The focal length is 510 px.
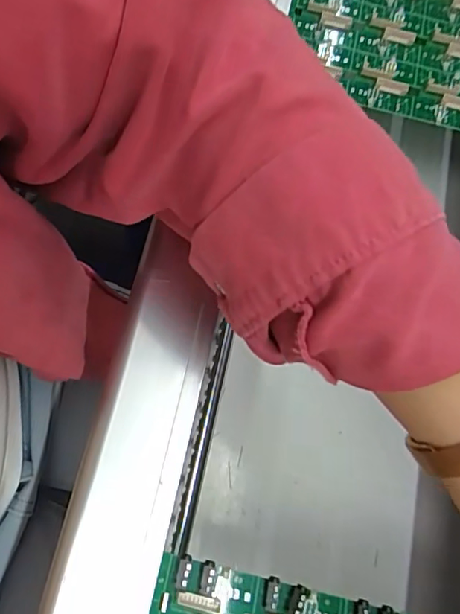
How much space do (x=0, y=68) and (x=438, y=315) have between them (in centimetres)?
15.7

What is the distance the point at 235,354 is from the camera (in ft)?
1.192

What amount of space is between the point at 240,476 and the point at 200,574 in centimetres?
12.3

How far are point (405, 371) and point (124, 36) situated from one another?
5.61 inches

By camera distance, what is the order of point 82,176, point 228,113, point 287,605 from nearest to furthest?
point 228,113 → point 82,176 → point 287,605

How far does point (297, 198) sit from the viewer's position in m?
0.176

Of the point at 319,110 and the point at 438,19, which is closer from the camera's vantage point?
the point at 319,110

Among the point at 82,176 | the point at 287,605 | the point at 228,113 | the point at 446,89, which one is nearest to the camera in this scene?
the point at 228,113

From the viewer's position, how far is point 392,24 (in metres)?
0.356

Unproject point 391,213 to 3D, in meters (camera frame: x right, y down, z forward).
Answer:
(0.052, -0.031, 0.175)

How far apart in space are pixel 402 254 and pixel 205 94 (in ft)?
0.275

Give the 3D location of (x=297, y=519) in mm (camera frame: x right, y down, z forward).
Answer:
(44, 147, 370)

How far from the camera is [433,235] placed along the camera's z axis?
0.594 feet

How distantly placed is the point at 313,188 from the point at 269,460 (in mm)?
251

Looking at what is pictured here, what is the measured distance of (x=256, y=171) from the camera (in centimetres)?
18.1

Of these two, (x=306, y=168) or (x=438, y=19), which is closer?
(x=306, y=168)

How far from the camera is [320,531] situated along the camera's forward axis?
37.0 centimetres

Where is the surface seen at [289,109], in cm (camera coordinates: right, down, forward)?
(1.9, -6.6, 17.3)

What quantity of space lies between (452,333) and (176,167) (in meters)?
0.112

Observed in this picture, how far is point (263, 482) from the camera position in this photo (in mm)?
371

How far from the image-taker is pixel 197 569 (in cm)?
24.8

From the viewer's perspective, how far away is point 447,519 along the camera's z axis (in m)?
0.364

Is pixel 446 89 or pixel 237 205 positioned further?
pixel 446 89
